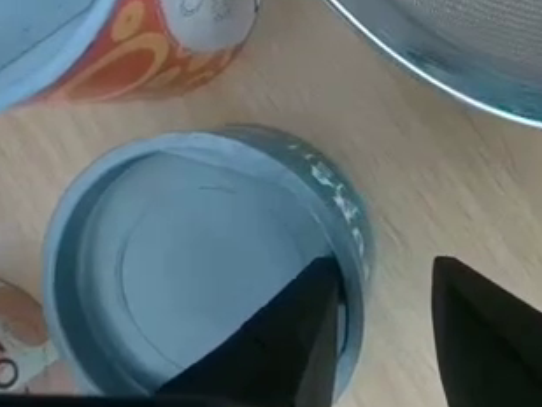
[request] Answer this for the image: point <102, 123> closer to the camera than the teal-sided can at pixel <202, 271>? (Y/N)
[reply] N
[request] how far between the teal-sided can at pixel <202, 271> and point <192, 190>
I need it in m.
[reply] I'd say 0.017 meters.
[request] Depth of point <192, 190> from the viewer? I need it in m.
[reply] That's 0.117 meters.
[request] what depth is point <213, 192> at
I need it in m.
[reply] 0.116 meters from the camera.
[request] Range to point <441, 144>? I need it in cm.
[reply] Its depth is about 12.4 centimeters.
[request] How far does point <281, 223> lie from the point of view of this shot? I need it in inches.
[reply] The camera is 4.5 inches from point <281, 223>.
